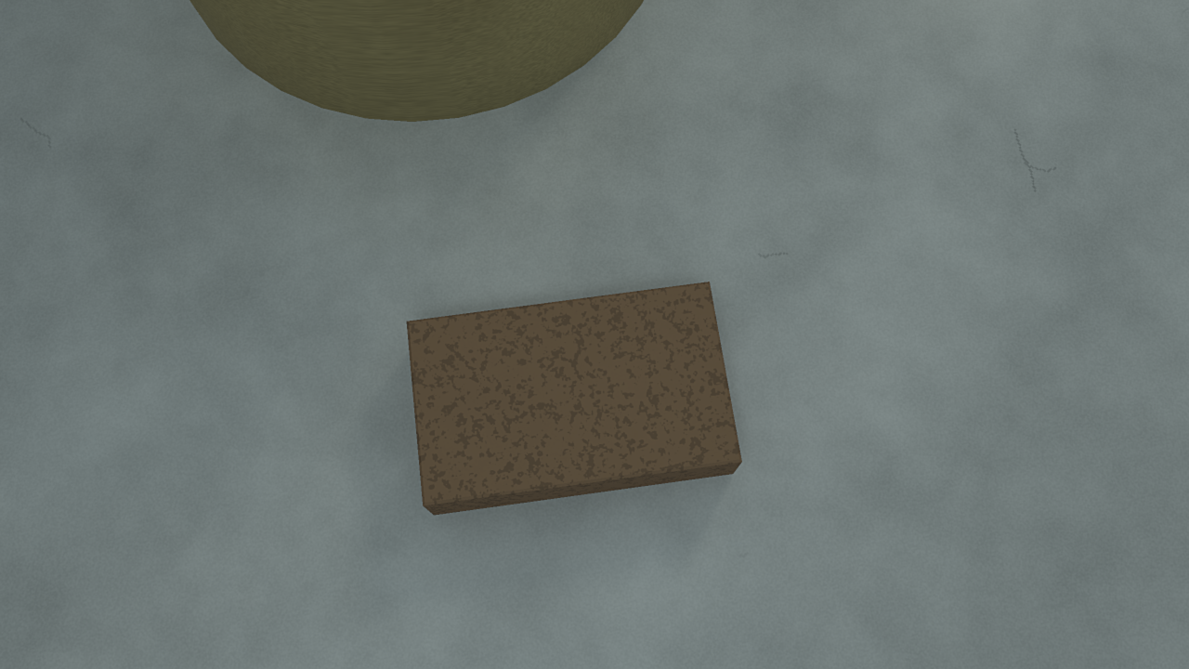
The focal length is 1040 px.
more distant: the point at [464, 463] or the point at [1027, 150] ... the point at [1027, 150]
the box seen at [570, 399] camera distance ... 12.7 inches
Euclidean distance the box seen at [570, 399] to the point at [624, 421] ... 0.7 inches
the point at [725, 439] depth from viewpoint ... 12.6 inches
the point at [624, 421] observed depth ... 12.6 inches
